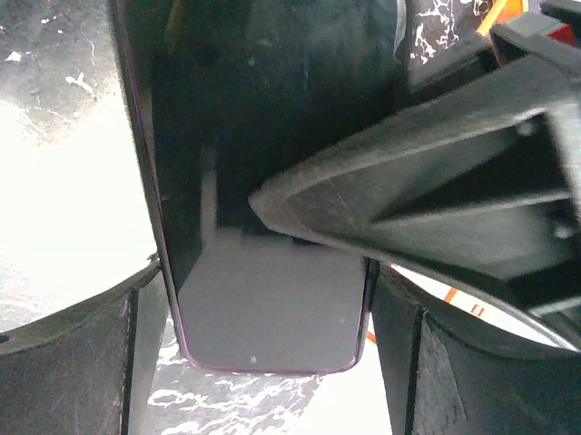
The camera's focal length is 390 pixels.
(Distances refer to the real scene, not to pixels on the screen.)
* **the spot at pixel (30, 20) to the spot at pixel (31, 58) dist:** 1.9 cm
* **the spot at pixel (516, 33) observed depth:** 10.0 cm
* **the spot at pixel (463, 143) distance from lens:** 9.2 cm
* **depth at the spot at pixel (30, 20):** 21.0 cm
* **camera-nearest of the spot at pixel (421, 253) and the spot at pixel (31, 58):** the spot at pixel (421, 253)
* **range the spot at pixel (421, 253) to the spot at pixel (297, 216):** 3.8 cm
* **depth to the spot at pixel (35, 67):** 22.1 cm
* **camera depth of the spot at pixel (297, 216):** 11.5 cm
